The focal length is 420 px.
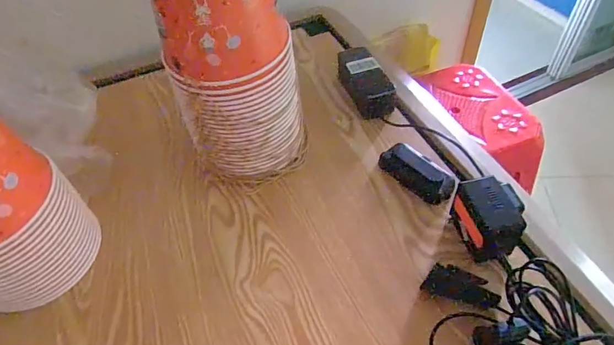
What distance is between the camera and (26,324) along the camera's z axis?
0.495 meters

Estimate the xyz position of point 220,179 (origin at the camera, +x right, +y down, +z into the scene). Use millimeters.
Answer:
(-126, 11, 615)

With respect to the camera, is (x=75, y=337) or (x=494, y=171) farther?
(x=494, y=171)

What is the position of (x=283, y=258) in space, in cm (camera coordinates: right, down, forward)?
(-3.0, 10.7, 53.2)

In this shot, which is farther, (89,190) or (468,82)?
(468,82)

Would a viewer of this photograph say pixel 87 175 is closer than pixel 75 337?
No

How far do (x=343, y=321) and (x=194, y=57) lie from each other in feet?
1.107

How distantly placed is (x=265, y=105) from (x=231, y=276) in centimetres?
21.6

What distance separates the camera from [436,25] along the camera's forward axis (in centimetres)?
124.3

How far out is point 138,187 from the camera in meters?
0.626

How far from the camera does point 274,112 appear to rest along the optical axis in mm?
553

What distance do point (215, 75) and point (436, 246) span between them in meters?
0.337

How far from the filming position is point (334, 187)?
60.0 cm

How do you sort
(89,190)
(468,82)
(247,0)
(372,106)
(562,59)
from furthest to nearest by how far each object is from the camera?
1. (562,59)
2. (468,82)
3. (372,106)
4. (89,190)
5. (247,0)

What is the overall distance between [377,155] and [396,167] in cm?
3.8

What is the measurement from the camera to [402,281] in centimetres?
50.2

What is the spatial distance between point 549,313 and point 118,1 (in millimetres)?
895

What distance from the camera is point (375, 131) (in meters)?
0.658

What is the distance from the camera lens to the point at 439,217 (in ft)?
1.826

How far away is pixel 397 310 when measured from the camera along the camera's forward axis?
48.1 centimetres

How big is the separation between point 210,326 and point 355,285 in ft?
0.566

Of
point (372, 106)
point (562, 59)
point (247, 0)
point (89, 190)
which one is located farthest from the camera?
point (562, 59)

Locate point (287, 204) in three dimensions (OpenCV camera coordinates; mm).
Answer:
(-27, 44, 584)
